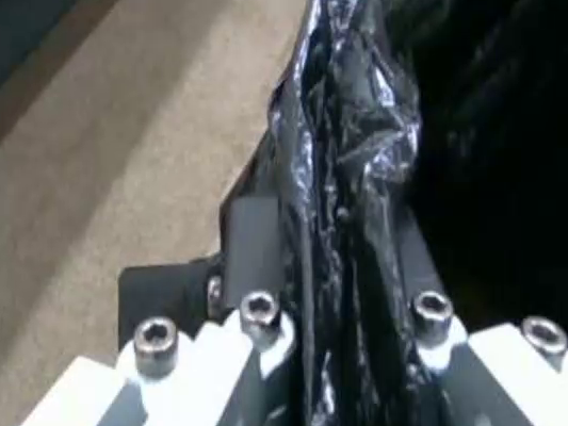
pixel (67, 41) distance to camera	76.9 cm.
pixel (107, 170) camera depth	64.9 cm.
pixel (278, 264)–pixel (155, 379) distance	3.0 cm.
